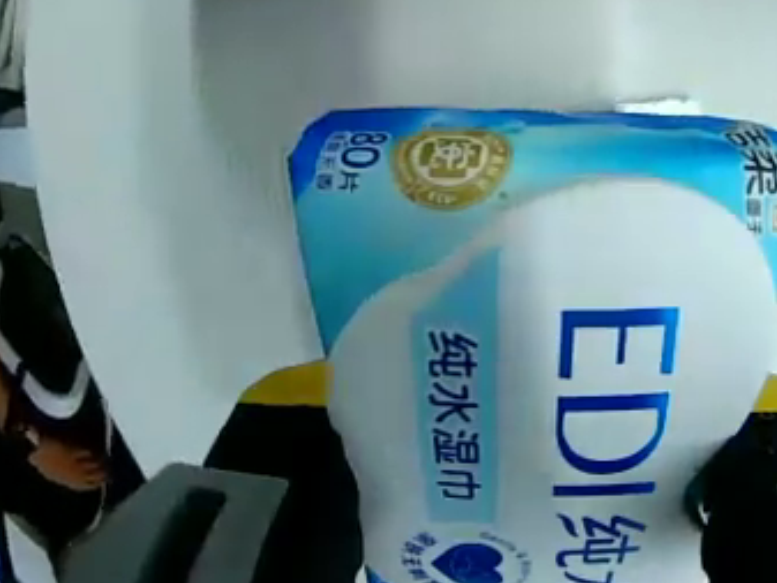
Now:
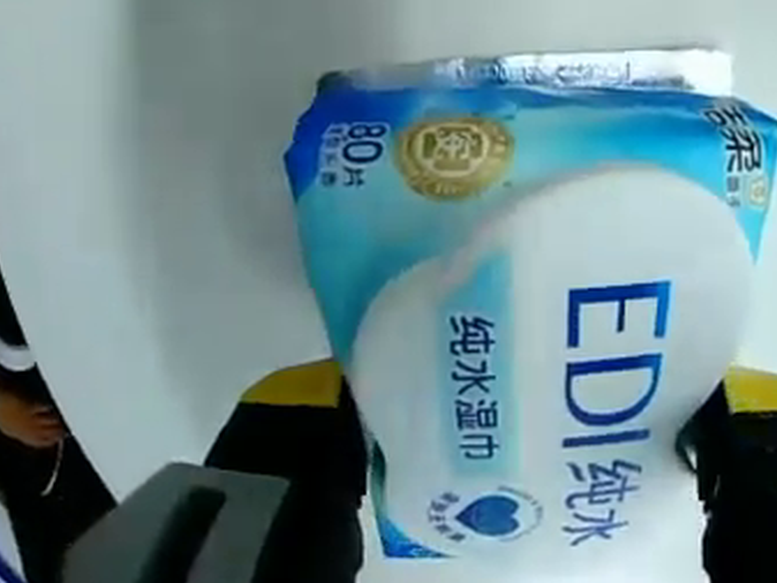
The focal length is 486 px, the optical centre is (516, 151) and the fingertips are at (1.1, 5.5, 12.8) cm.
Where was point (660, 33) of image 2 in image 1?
[637, 84]
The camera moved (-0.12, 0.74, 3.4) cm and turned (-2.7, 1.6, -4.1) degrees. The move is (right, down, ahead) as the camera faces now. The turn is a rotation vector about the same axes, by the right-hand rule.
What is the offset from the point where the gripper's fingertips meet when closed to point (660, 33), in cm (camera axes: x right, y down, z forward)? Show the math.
In image 1: (637, 84)
Lens distortion: too large to triangulate
Depth by eye ≈ 13.4 cm
Right of the camera ≈ 4.2 cm
Down from the camera ≈ -3.4 cm
Offset = (right, down, depth) − fingertips = (4.2, -3.4, 13.4) − (1.1, 5.5, 12.8) = (3.1, -8.9, 0.6) cm
Would the fingertips close on that exact spot? no
